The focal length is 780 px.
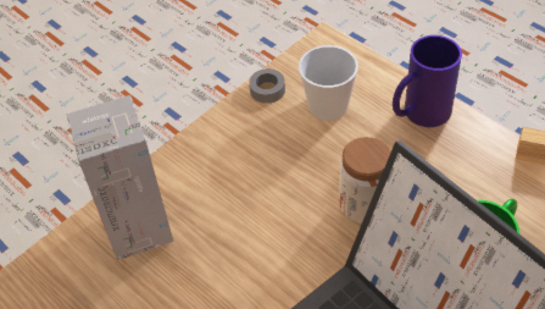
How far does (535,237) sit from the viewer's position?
0.96m

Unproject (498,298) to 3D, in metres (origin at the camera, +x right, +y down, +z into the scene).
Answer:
(0.222, 0.141, 0.782)

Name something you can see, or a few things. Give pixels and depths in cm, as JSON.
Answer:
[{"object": "box", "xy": [121, 176], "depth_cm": 85.9}, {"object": "block", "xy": [534, 145], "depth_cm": 100.5}, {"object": "cup", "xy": [328, 72], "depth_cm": 110.3}]

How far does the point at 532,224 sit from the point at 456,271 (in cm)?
20.9

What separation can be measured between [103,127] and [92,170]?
4.8 cm

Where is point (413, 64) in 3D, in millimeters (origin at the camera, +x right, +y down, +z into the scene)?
(182, -117, 1008)

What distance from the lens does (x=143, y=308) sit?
93.0 centimetres

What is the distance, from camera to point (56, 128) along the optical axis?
1929 mm

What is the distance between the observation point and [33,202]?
5.880ft

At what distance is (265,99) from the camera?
1.12 m

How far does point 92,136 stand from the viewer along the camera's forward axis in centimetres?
83.7

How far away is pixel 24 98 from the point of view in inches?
78.78

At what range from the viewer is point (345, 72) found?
1087mm
